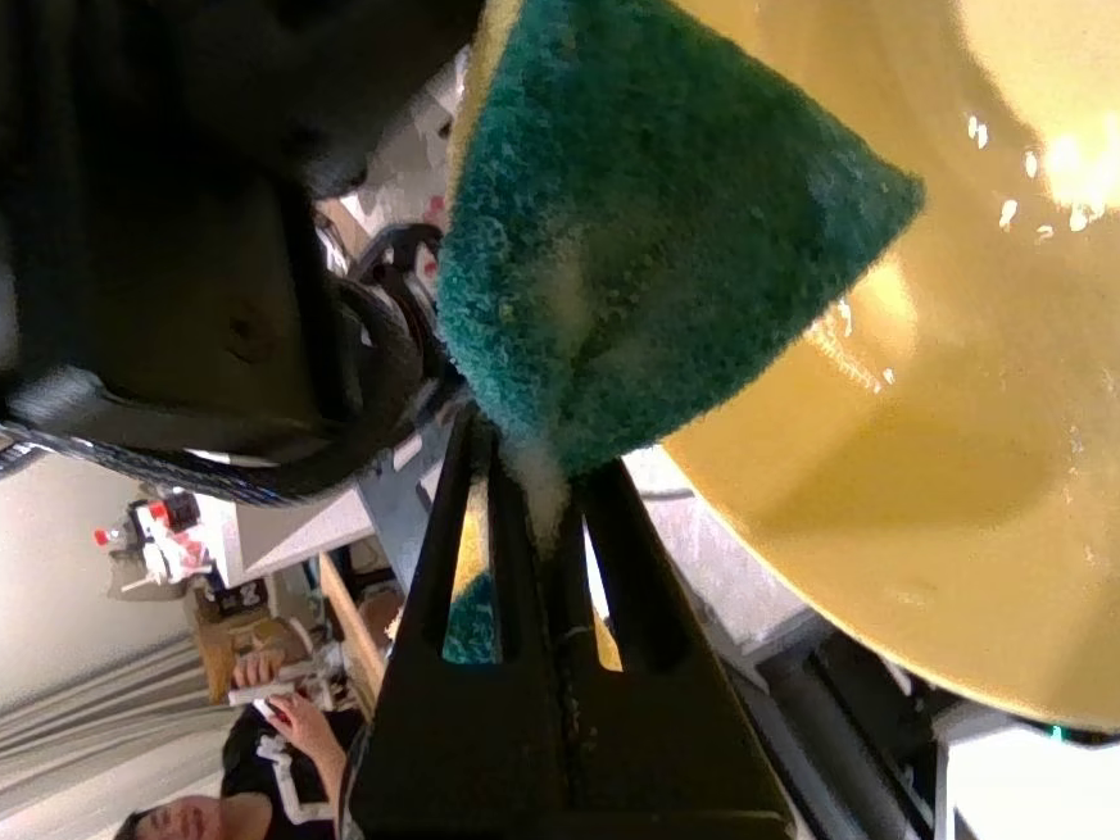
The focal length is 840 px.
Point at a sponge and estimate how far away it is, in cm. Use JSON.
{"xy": [676, 209], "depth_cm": 9.3}
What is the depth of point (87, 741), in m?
4.361
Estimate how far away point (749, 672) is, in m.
0.427
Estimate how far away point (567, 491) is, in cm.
10.3
